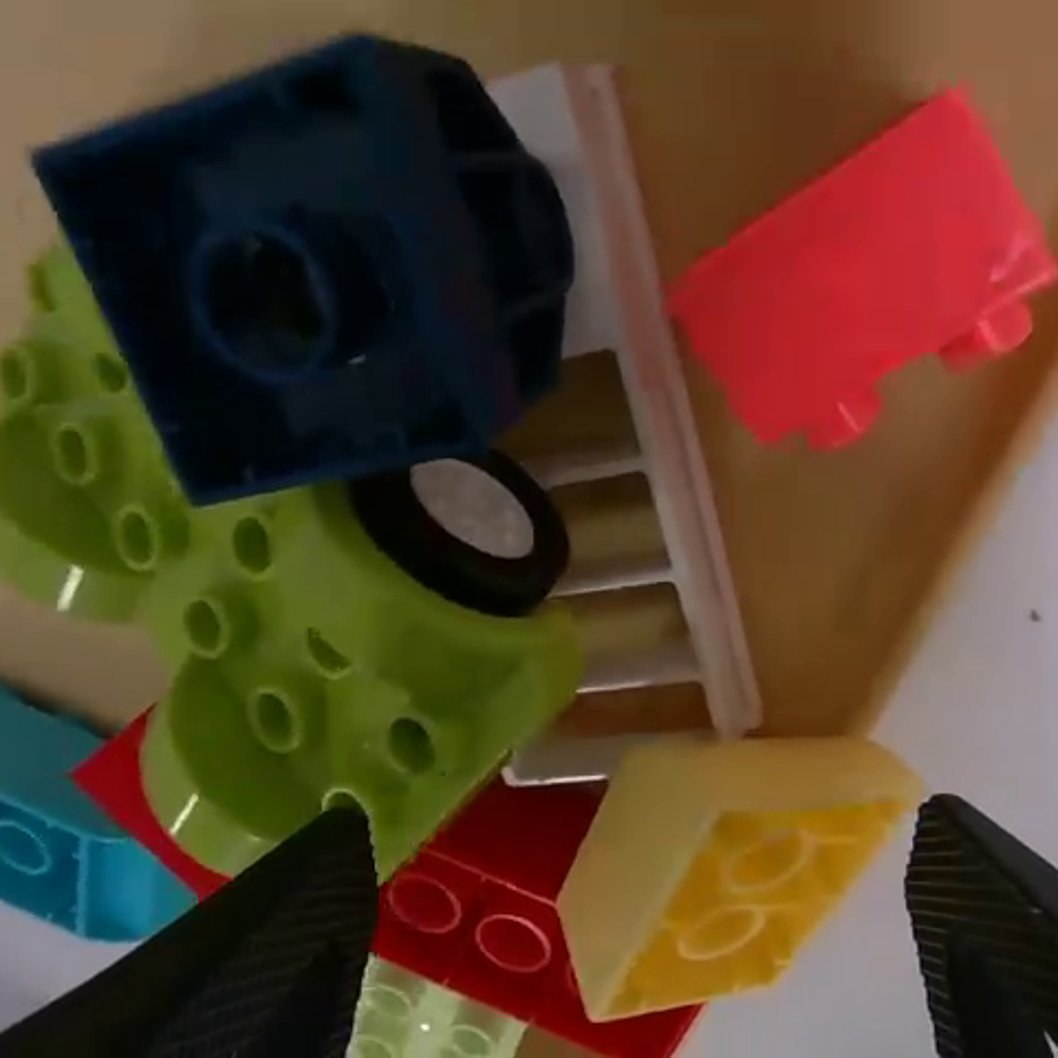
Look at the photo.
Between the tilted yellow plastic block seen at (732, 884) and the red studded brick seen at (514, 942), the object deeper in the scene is the red studded brick.
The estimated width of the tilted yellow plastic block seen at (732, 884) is 0.050m.
